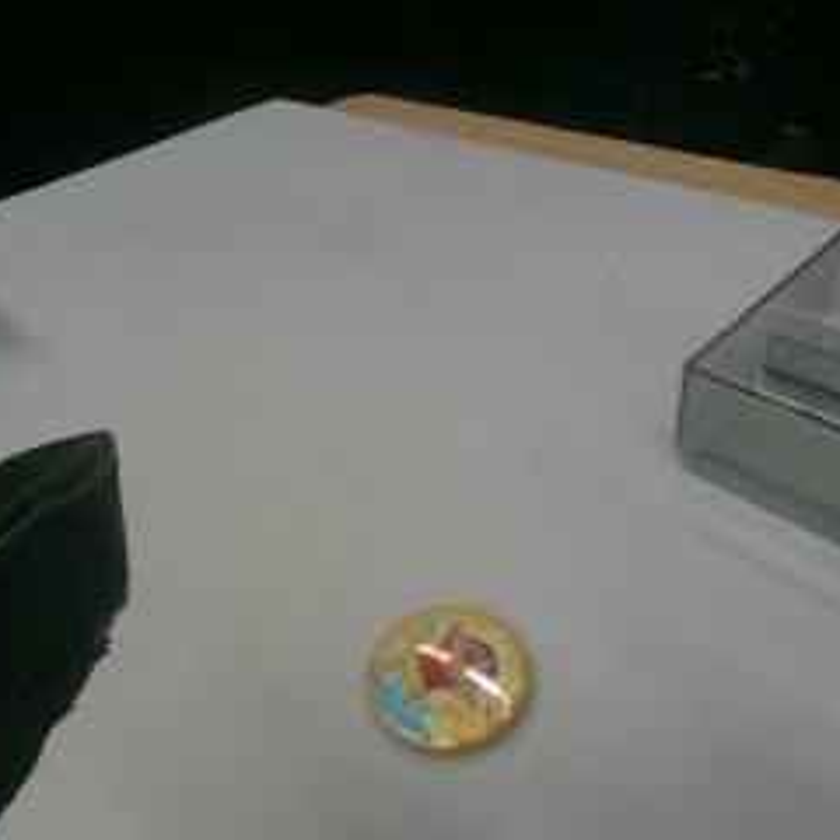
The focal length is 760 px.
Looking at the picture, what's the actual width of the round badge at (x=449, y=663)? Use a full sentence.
The physical width of the round badge at (x=449, y=663) comes out to 4.3 cm.

